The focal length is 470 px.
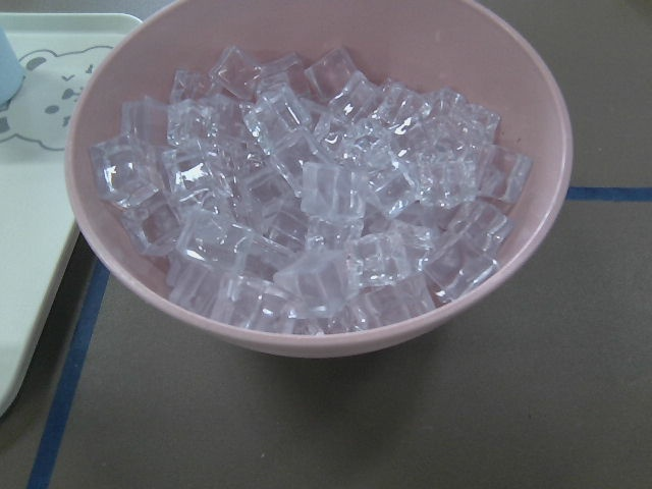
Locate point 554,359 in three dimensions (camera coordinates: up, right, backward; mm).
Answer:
(-56, 114, -236)

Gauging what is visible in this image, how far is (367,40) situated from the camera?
0.260 meters

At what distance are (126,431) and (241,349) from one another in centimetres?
6.5

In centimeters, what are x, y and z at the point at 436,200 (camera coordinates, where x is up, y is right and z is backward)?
(2.1, 4.8, -20.8)

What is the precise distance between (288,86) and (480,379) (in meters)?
0.180

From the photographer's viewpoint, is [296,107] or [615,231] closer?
[296,107]

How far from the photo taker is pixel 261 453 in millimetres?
218

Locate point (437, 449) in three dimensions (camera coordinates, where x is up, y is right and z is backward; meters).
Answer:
(-0.093, 0.051, -0.216)

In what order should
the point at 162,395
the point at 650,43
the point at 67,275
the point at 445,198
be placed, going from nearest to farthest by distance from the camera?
the point at 445,198 → the point at 162,395 → the point at 67,275 → the point at 650,43

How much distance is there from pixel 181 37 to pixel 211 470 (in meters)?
0.209

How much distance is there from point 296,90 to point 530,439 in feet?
0.693

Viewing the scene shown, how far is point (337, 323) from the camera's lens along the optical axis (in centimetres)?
17.1

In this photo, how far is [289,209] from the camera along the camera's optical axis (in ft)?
0.703

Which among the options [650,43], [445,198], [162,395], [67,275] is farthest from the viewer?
[650,43]

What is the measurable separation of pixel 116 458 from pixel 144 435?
1.5 cm

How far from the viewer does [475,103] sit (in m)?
0.242

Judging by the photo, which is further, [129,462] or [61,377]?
[61,377]

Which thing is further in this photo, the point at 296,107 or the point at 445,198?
the point at 296,107

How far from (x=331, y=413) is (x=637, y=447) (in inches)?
5.53

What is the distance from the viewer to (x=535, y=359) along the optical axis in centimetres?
23.6

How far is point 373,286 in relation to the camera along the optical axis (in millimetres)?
181

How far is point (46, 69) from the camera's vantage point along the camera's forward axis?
0.351m

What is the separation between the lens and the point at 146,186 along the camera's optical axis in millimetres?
201
